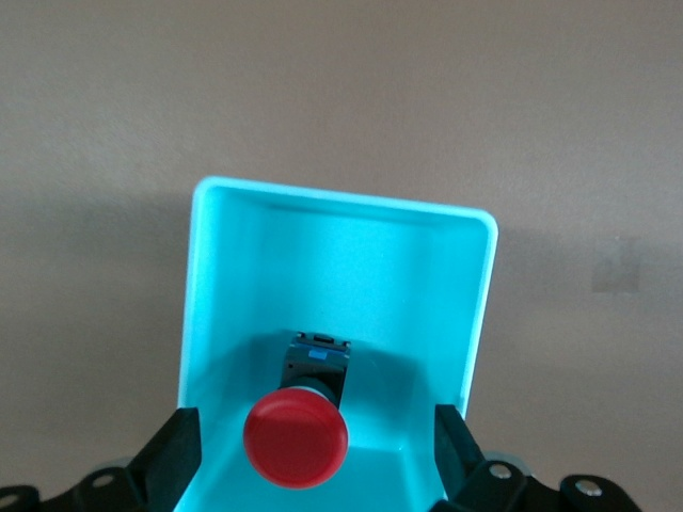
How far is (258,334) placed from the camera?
0.22 metres

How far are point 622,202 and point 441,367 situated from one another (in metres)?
0.13

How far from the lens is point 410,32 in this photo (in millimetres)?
202

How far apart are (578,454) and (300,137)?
0.749ft

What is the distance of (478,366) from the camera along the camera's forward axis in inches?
8.71

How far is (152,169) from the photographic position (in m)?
0.22

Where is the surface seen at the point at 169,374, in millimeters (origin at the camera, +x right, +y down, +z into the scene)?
(-98, 64, 230)

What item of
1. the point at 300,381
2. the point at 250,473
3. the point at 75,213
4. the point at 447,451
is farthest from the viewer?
the point at 75,213

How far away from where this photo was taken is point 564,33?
0.654 ft

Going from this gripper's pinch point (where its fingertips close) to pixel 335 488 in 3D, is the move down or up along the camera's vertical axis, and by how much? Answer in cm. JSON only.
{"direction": "down", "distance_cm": 4.7}

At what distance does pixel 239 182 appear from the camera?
0.15m

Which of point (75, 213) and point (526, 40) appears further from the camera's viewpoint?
point (75, 213)

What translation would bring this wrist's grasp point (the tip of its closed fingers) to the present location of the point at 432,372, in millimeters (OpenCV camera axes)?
(52, -9, 30)

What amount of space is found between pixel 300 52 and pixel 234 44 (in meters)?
0.03

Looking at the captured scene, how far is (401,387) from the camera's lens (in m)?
0.22

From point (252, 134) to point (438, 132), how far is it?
9.4 centimetres

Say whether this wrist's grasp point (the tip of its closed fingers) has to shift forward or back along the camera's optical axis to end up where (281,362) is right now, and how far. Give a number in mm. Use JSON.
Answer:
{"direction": "forward", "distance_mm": 59}

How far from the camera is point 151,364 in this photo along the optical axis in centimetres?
23.0

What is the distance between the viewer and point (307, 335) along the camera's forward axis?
21.8 cm

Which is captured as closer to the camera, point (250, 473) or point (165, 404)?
point (250, 473)

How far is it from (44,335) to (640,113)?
337 millimetres

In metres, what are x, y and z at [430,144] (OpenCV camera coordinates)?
(0.043, -0.059, 0.209)

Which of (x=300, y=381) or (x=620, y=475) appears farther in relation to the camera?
(x=620, y=475)

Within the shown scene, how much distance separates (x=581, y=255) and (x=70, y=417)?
0.30 m

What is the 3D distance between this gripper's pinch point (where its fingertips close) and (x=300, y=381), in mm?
19

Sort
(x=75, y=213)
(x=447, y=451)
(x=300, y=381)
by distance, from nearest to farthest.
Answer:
(x=447, y=451), (x=300, y=381), (x=75, y=213)

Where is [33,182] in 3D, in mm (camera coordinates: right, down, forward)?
(-167, -42, 220)
